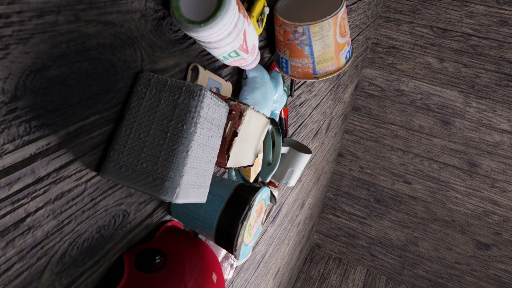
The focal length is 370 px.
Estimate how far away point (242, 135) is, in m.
0.47
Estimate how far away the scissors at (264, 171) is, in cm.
62.3
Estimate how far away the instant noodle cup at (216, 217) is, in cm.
53.8
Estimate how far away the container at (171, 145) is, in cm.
38.7
